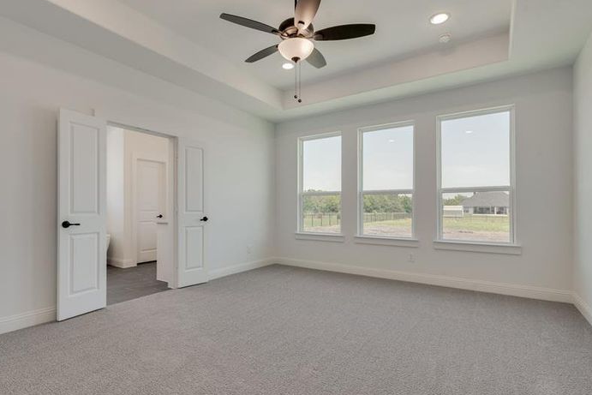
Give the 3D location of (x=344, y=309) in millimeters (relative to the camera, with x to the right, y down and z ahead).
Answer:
(514, 1210, 3455)

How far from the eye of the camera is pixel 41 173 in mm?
2991

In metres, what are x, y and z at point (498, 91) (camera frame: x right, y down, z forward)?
(2.58, -1.36, 4.25)

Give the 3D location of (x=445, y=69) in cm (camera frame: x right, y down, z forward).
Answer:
(182, -156, 404)

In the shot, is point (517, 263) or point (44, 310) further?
point (517, 263)

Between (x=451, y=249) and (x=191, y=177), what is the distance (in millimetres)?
3734

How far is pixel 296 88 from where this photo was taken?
5221 mm

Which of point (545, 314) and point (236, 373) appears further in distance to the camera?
point (545, 314)

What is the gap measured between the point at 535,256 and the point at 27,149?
18.4ft

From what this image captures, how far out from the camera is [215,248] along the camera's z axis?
16.0 feet

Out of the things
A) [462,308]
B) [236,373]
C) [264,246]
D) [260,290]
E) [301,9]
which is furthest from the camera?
[264,246]

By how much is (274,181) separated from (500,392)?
15.6 ft

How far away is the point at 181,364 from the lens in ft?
7.24

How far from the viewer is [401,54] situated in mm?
4174

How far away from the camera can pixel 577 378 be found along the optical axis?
2137mm

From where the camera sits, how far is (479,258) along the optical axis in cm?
430

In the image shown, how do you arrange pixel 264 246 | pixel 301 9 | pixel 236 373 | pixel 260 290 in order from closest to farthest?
pixel 236 373
pixel 301 9
pixel 260 290
pixel 264 246

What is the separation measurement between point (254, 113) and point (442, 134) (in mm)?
2987

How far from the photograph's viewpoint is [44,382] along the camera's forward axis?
193 cm

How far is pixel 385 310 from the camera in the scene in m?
3.43

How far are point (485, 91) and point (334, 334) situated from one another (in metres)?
3.69

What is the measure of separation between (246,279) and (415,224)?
2.62m
